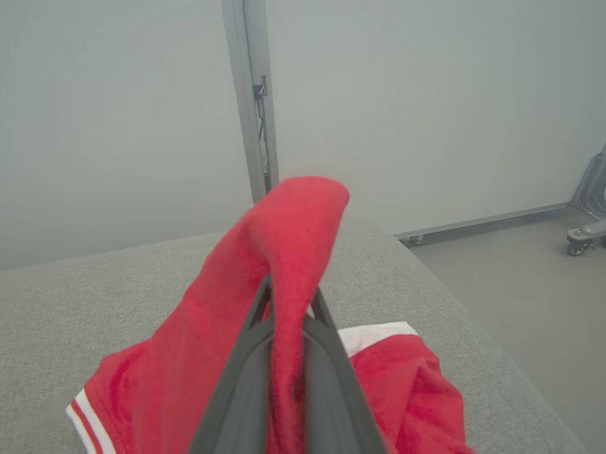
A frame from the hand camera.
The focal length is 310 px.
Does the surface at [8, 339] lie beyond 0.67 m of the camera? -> no
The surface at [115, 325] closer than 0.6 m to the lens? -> yes
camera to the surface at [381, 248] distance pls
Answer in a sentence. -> The surface at [381, 248] sits about 0.370 m away.
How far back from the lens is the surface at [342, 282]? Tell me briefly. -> 0.319 m from the camera.
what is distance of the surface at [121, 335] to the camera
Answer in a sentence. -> The depth is 0.270 m.
